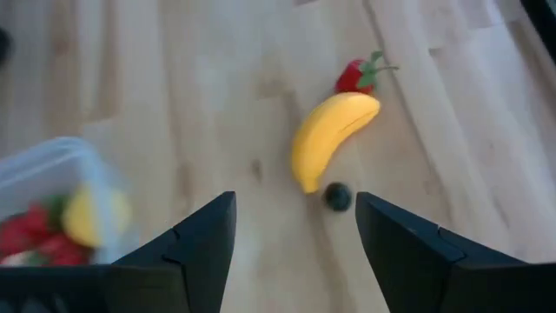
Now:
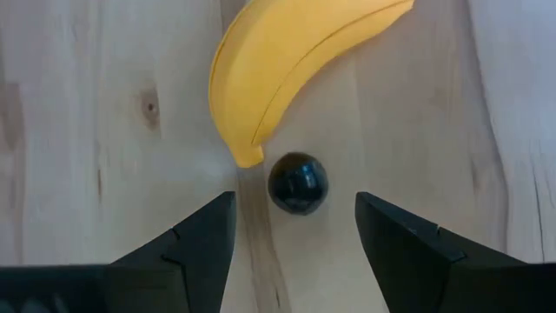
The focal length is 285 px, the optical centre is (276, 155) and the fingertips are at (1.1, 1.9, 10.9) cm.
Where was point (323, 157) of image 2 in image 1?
[348, 184]
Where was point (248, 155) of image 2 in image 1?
[312, 185]
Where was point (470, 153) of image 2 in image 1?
[423, 181]
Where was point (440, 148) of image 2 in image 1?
[407, 179]
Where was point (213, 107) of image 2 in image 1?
[295, 163]
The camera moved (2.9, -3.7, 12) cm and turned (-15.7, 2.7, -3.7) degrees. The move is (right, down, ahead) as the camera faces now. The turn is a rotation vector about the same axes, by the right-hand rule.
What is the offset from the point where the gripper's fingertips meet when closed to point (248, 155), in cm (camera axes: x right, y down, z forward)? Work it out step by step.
Match in image 1: (312, 185)
Lens distortion: small
Corrected for the turn = (312, 185) rotated by (15.7, -2.7, 3.7) degrees = (299, 108)
Shift in x = 299 - 248 = 51 px
Pixels from centre = 299 - 276 = 23 px
Depth = (focal length * move right - pixels from centre * move ahead) / shift = (285 * 2.9 - 23 * 12) / 51 = (826.5 - 276) / 51 = 550.5 / 51 = 10.8 cm
Right of the camera = (x - centre x) * depth / focal length = (248 - 276) * 10.8 / 285 = -1.1 cm
Down from the camera = (y - centre y) * depth / focal length = (155 - 155) * 10.8 / 285 = 0.0 cm
From the fingertips = (right, down, depth) - fingertips = (-1.1, 0.0, 10.8) - (1.1, 1.9, 10.9) = (-2.2, -1.9, -0.1) cm
Is that point where the fingertips would close? maybe
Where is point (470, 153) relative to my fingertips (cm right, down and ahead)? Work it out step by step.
Match in image 1: (423, 181)
Lens distortion: small
Corrected for the turn = (423, 181) rotated by (15.7, -2.7, 3.7) degrees = (408, 112)
Shift in x = 408 - 470 = -62 px
Pixels from centre = 408 - 276 = 132 px
Depth = (focal length * move right - pixels from centre * move ahead) / shift = (285 * 2.9 - 132 * 12) / (-62) = (826.5 - 1584) / (-62) = -757.5 / (-62) = 12.2 cm
Right of the camera = (x - centre x) * depth / focal length = (470 - 276) * 12.2 / 285 = 8.3 cm
Down from the camera = (y - centre y) * depth / focal length = (153 - 155) * 12.2 / 285 = -0.1 cm
From the fingertips = (right, down, depth) - fingertips = (8.3, -0.1, 12.2) - (1.1, 1.9, 10.9) = (7.2, -2.0, 1.3) cm
Is that point where the fingertips would close? no
